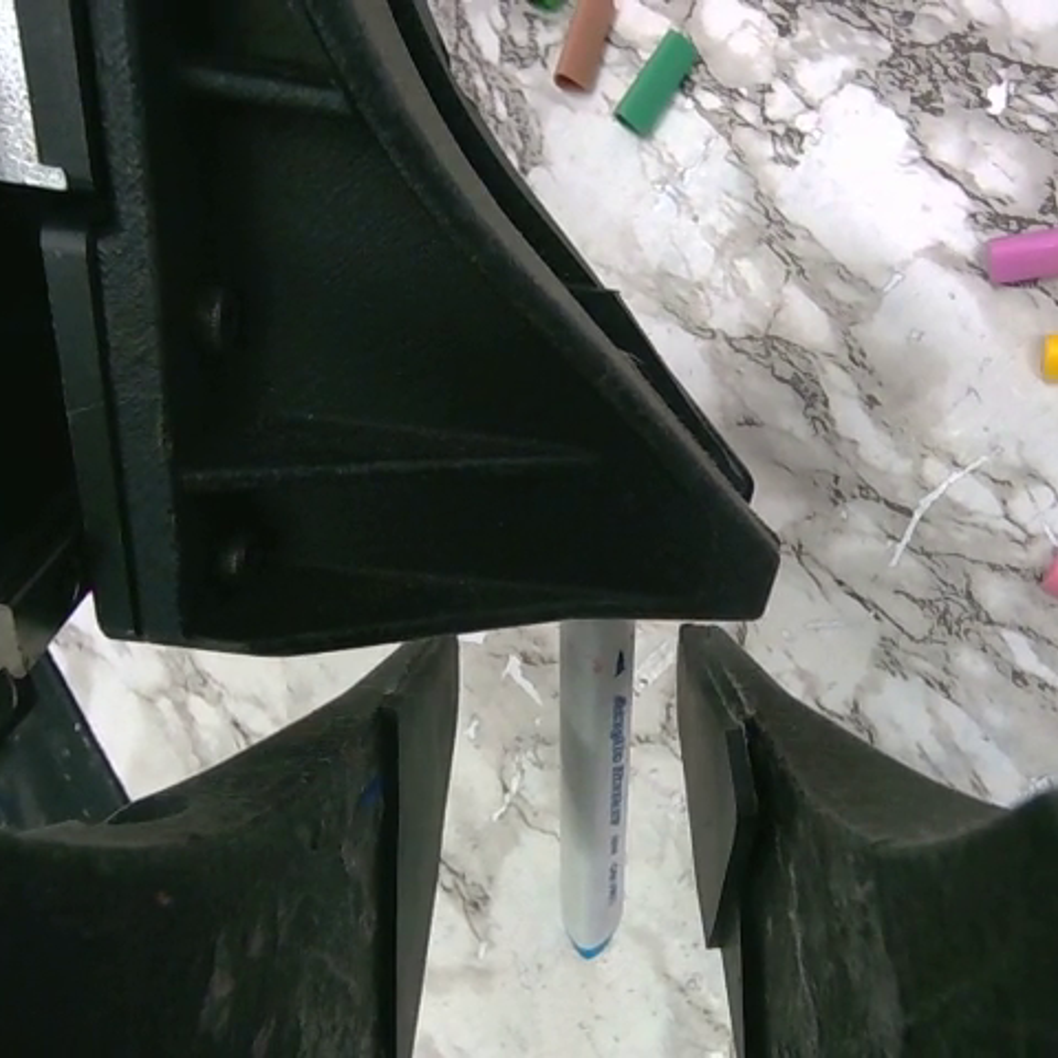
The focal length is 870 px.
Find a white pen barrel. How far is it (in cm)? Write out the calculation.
Position in the image: (596, 649)
Edges: (563, 787), (627, 787)
Span in the image = 627 - 563 = 64 px
True span: about 1.2 cm
Distance from the camera = focal length * true span / span in the image = 870 * 1.2 / 64 = 16.3 cm
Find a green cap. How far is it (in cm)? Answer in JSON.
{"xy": [660, 78], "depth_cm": 27.1}
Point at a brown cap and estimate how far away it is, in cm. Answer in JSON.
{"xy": [583, 56], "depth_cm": 28.3}
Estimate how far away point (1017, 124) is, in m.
0.238
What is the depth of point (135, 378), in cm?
8.3
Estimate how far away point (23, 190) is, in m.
0.076
